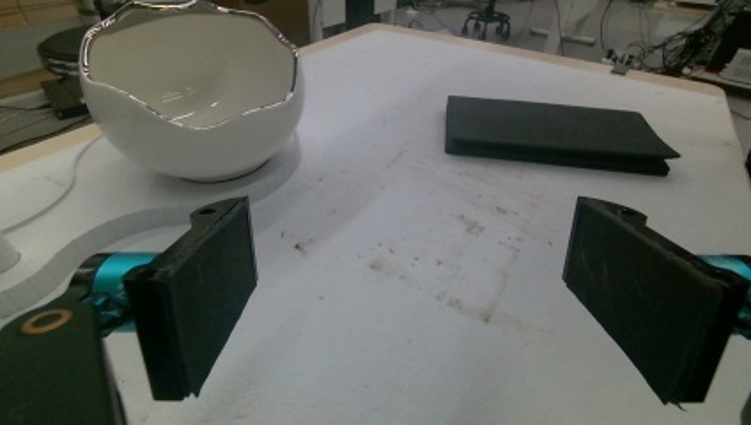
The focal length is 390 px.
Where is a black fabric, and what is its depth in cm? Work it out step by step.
Position in the image: (587, 137)
Edge pixels: (447, 123), (669, 145)
Size in pixels = √((669 - 447)² + (145 - 123)²) = 223 px
Physical size ≈ 18.9 cm
Distance from the camera = focal length × physical size / size in pixels = 390 × 18.9 / 223 = 33.1 cm
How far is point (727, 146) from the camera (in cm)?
37.1
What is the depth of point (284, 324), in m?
0.20
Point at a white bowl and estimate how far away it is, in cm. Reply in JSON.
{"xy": [192, 75], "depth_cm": 29.3}
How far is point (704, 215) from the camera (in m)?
0.28
